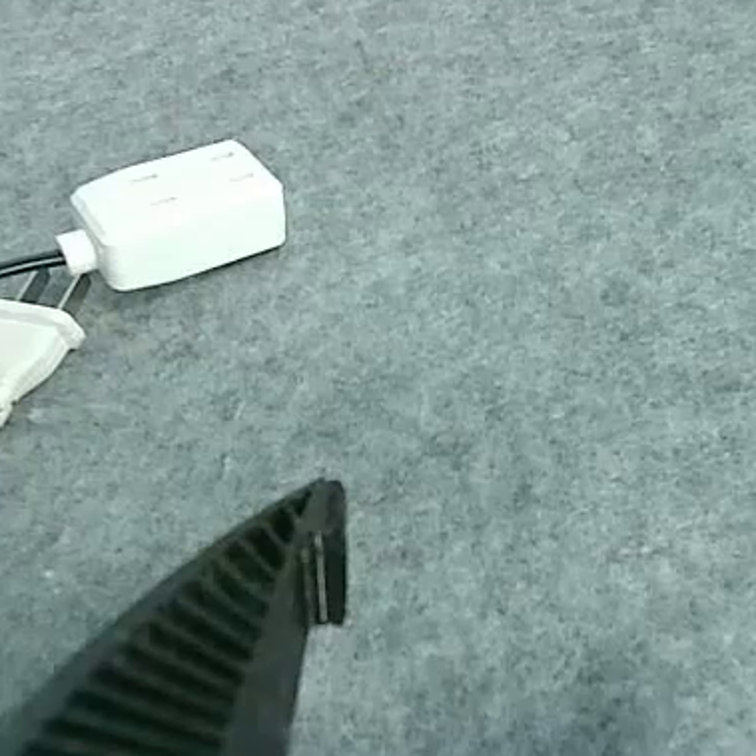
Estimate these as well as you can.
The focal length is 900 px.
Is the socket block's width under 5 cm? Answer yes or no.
Yes
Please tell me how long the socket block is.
I make the socket block about 5.5 cm.
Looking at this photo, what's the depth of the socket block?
22.3 cm from the camera.
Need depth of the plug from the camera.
Depth: 22.2 cm.
